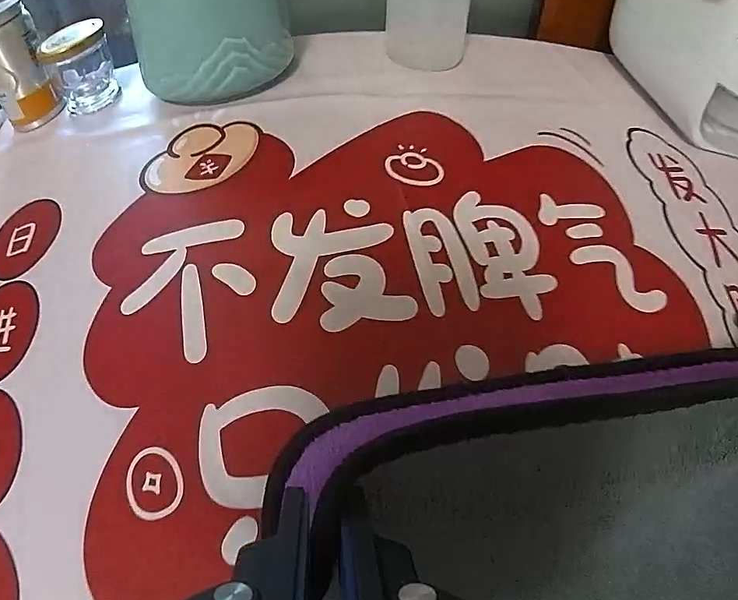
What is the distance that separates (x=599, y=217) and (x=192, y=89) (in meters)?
0.270

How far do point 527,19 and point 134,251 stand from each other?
0.446 m

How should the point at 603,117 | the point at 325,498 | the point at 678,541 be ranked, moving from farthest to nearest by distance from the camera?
the point at 603,117, the point at 678,541, the point at 325,498

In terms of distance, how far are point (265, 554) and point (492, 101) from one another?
0.331m

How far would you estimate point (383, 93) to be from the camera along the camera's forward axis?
1.047 feet

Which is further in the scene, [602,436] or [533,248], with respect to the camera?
[533,248]

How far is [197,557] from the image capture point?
0.500 feet

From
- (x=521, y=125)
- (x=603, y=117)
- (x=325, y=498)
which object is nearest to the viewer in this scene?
(x=325, y=498)

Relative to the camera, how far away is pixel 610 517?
0.483 ft

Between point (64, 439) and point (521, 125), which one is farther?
point (521, 125)

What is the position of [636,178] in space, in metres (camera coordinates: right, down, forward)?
(0.188, -0.091, 0.292)

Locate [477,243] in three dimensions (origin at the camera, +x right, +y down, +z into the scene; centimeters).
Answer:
(5.6, -3.0, 24.4)

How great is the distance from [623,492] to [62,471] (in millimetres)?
230

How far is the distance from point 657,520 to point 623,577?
0.027 metres

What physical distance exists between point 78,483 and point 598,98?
0.445m

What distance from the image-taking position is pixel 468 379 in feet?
0.661

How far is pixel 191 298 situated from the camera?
8.53 inches

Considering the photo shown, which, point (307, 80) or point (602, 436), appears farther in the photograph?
point (307, 80)

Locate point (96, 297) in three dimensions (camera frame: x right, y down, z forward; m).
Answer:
(-0.136, -0.006, 0.216)

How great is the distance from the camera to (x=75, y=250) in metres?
0.233

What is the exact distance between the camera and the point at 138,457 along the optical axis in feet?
0.566

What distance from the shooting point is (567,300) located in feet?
0.749

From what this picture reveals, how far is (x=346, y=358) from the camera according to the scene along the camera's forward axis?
0.203m
